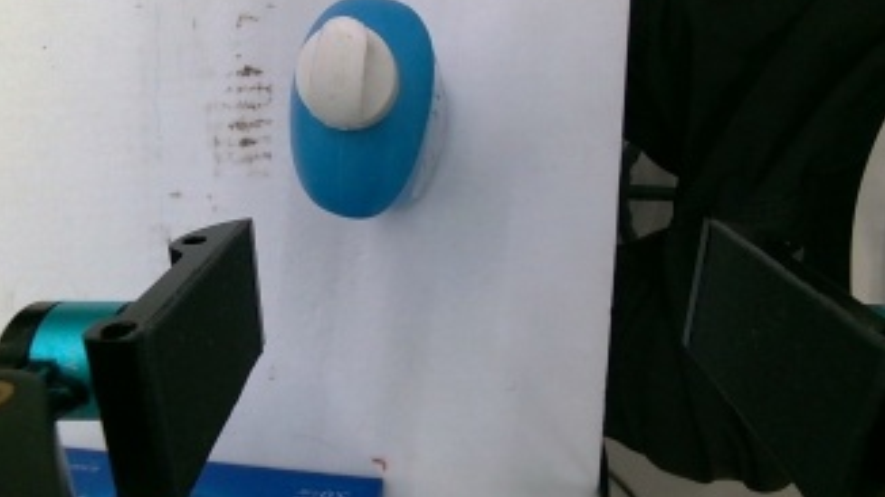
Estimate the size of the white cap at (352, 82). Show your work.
Physical size ≈ 3.4 cm
Endpoints: (308, 38), (383, 113)
Size in pixels = √((383 − 308)² + (113 − 38)²) = 106 px
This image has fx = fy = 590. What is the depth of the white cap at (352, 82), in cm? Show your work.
Distance = focal length × physical size / size in pixels = 590 × 3.4 / 106 = 18.9 cm
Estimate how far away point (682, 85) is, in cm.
42.0
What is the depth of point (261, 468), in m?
0.403
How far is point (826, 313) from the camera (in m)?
0.072
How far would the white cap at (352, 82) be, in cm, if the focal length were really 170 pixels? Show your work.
Distance = focal length × physical size / size in pixels = 170 × 3.4 / 106 = 5.5 cm
